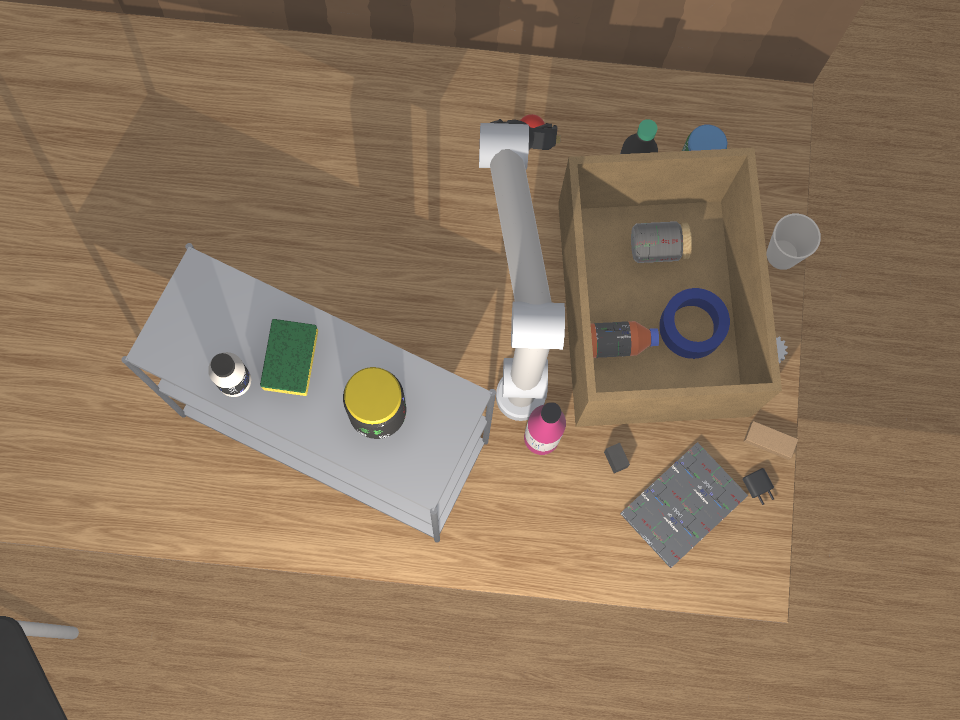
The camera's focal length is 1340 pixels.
> How far does the camera sit from the bottle near x=621, y=339? Reply in plain English.
The estimated depth of the bottle near x=621, y=339 from the camera is 7.4 feet.
> I'd like the distance from the camera to the point at x=392, y=328. Reply in plain English.
In this image, the depth of the point at x=392, y=328 is roughly 7.5 feet.
> Does the point at x=189, y=371 appear deeper in the image than the book near x=684, y=505?
no
> What distance is the point at x=589, y=422 from the camera at? Reply in plain English.
The depth of the point at x=589, y=422 is 7.3 feet.
> Is it the point at x=956, y=582 or the box near x=771, y=440 that's farther from the camera? Reply in plain English.
For the point at x=956, y=582 versus the box near x=771, y=440, the deeper object is the point at x=956, y=582.
